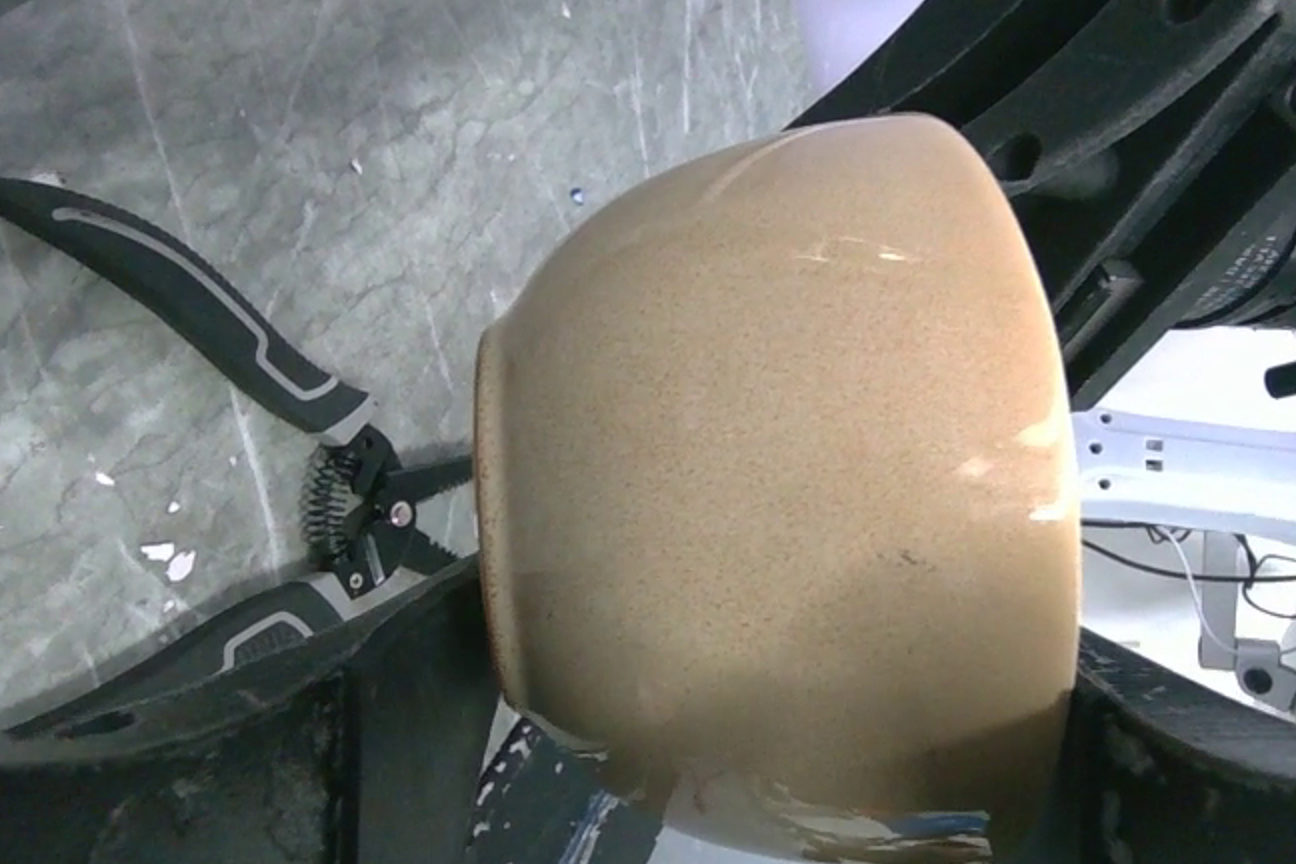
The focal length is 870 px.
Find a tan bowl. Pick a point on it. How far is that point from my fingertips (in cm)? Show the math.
Where the fingertips would meet: at (726, 569), depth ≈ 14.9 cm
Tan bowl: at (779, 481), depth ≈ 8.7 cm
Forward = object depth − fingertip depth = 8.7 − 14.9 = -6.2 cm
Right of the fingertips ≈ 0.8 cm
Down from the fingertips ≈ -1.6 cm
Straight-line distance = √(forward² + right² + down²) = √((-6.2)² + 0.8² + (-1.6)²) = 6.5 cm
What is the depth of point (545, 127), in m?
0.350
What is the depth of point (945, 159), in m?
0.097
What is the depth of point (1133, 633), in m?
0.843
